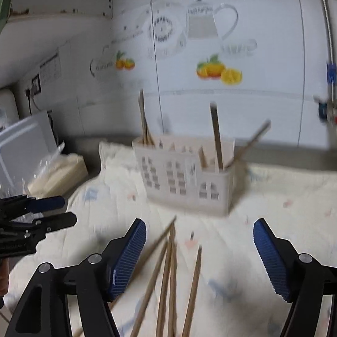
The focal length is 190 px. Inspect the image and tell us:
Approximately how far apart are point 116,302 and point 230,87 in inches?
17.64

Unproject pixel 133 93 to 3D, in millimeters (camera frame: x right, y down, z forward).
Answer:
(-97, -196, 466)

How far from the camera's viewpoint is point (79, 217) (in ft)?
1.355

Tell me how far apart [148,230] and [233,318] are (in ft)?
0.738

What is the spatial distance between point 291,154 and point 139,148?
0.318 m

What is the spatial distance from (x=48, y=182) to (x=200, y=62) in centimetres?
53.5

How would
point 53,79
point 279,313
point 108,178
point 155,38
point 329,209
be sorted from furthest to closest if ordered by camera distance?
point 53,79 → point 108,178 → point 155,38 → point 329,209 → point 279,313

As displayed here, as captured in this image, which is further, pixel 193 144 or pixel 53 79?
pixel 53 79

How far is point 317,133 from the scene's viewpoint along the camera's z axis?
0.308 m

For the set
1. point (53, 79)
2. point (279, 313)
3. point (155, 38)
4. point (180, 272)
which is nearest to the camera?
point (279, 313)

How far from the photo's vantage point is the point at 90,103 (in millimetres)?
549

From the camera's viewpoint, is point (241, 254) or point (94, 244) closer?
point (241, 254)

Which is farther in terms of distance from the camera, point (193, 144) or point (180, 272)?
point (193, 144)

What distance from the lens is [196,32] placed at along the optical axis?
0.323 meters

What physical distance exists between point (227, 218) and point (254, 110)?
0.767ft

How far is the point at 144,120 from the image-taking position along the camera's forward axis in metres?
0.396

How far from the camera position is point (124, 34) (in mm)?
389

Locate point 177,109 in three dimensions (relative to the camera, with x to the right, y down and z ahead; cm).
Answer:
(2.0, -14.1, 43.6)

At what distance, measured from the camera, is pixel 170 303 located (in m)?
0.214

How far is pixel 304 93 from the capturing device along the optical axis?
0.285 meters

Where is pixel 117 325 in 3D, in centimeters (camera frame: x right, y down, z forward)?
(-8.4, 21.8, 19.1)

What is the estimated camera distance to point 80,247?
330 mm

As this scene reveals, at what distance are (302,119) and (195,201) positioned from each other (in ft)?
0.938
